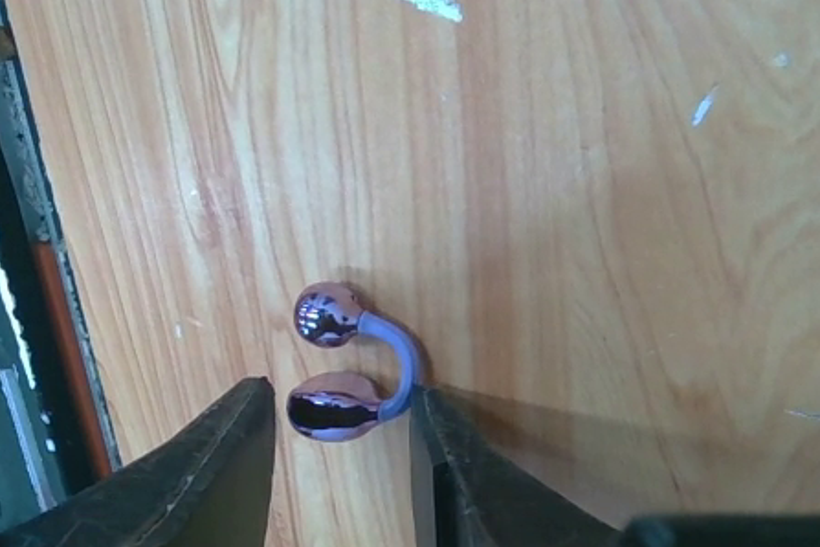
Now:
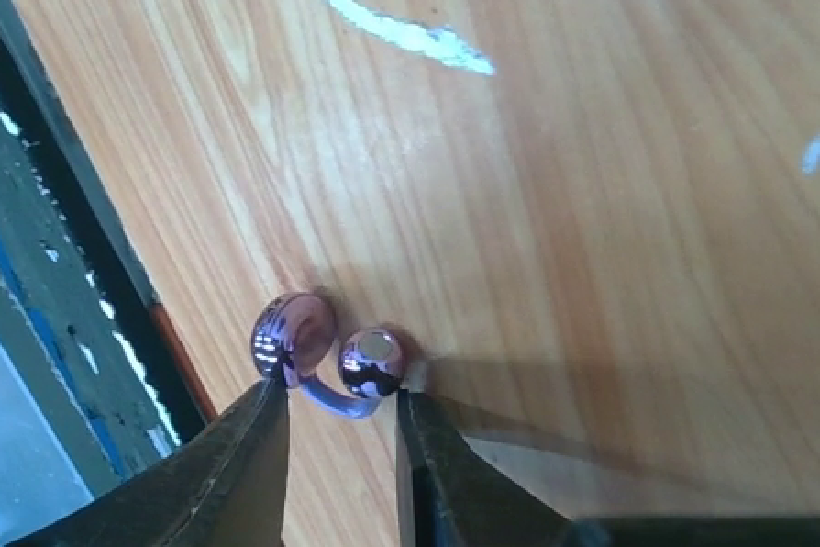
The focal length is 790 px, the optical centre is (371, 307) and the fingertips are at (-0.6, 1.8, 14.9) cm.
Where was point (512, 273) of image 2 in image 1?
[437, 206]
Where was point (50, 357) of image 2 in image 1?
out of view
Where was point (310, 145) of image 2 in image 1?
[271, 72]
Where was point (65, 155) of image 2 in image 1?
out of view
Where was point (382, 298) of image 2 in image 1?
[307, 226]
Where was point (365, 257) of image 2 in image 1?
[300, 185]
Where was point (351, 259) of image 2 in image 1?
[284, 187]
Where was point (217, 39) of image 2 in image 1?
out of view
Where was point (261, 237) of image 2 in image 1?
[195, 159]
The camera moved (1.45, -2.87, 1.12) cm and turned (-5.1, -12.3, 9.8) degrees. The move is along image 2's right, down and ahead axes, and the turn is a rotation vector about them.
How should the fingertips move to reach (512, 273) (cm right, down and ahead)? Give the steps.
Match in image 1: (437, 206)
Lens distortion: small
Corrected for the turn = (437, 206) rotated by (5.1, 12.3, -9.8) degrees = (590, 103)
Disparity in y = 103 - 273 = -170 px
Pixels from centre = 103 - 307 = -204 px
Depth = (focal length * move down - pixels from centre * move ahead) / disparity = (790 * (-2.87) - (-204) * 1.12) / (-170) = (-2267.3 - (-228.48)) / (-170) = -2038.82 / (-170) = 12.0 cm
Right of the camera = (x - centre x) * depth / focal length = (512 - 371) * 12.0 / 790 = 2.1 cm
Down from the camera = (y - centre y) * depth / focal length = (273 - 307) * 12.0 / 790 = -0.5 cm
From the fingertips = (right, down, depth) - fingertips = (2.1, -0.5, 12.0) - (-0.6, 1.8, 14.9) = (2.7, -2.3, -2.9) cm
Is that point where the fingertips would close? no
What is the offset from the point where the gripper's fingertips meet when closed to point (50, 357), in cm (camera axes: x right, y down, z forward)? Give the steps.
Match in image 1: out of view, so can't triangulate
Depth by eye: about 28.8 cm
Right of the camera = (x - centre x) * depth / focal length = (50 - 371) * 28.8 / 790 = -11.7 cm
Down from the camera = (y - centre y) * depth / focal length = (357 - 307) * 28.8 / 790 = 1.8 cm
From the fingertips = (right, down, depth) - fingertips = (-11.7, 1.8, 28.8) - (-0.6, 1.8, 14.9) = (-11.1, 0.0, 13.9) cm
Is that point where the fingertips would close? no
